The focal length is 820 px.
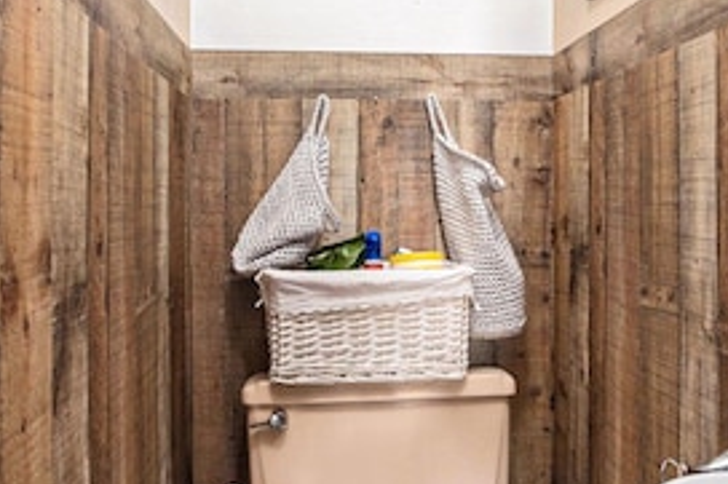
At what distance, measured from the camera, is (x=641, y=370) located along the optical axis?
59.1 inches

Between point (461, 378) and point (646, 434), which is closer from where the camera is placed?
point (646, 434)

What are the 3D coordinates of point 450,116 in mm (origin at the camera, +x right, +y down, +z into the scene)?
(226, -317, 2031)

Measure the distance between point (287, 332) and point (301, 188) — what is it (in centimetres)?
34

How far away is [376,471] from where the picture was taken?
1787 mm

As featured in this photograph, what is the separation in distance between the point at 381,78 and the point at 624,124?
69 centimetres

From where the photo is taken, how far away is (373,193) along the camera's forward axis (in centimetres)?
201

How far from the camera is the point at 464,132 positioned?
2030 mm

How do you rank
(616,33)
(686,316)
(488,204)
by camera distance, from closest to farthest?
(686,316) → (616,33) → (488,204)

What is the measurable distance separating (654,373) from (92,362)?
36.8 inches

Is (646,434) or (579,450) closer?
(646,434)

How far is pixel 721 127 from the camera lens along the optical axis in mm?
1172

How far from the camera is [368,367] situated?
1.73m

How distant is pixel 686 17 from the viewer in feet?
4.23

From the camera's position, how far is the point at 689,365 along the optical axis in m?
1.29

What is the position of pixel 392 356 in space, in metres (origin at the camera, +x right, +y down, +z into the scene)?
(0.07, 0.24, 1.73)

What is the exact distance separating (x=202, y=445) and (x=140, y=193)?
2.64 feet

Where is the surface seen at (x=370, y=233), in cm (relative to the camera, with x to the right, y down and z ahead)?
(2, -2, 181)

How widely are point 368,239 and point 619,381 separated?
0.61m

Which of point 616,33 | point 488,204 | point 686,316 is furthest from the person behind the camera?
point 488,204

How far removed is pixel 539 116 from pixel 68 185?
4.22 ft

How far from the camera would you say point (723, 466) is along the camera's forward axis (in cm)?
97
